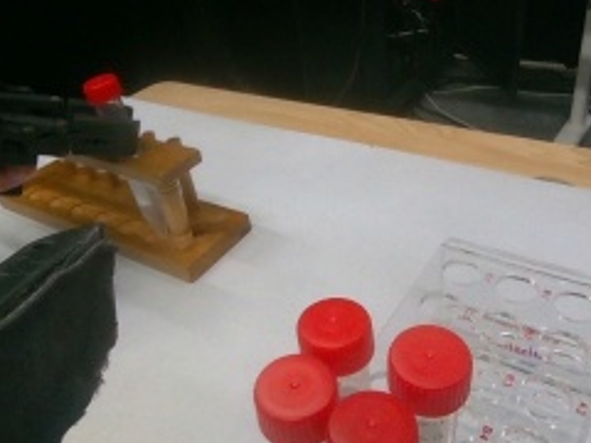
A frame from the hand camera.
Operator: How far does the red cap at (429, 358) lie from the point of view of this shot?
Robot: ~13.2 centimetres
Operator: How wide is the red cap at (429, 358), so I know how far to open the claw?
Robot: ~1.9 centimetres
